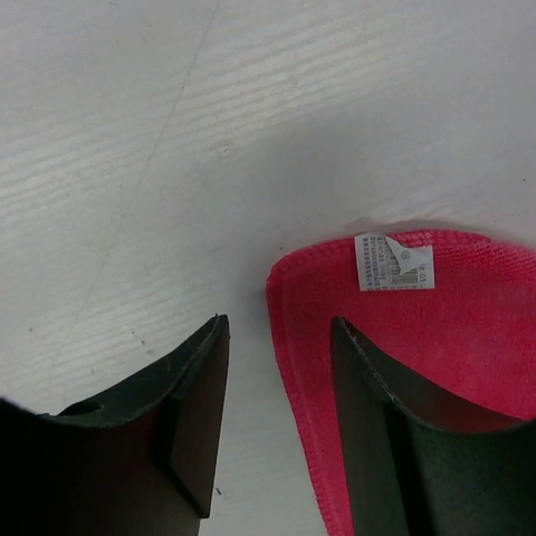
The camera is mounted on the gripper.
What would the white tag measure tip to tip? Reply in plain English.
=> In the real world, the longest dimension of the white tag is about 2.5 centimetres.
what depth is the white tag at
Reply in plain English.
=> The white tag appears at a camera distance of 14.8 centimetres.
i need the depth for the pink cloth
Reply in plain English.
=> Along the camera's viewing axis, the pink cloth is 15.7 centimetres out.
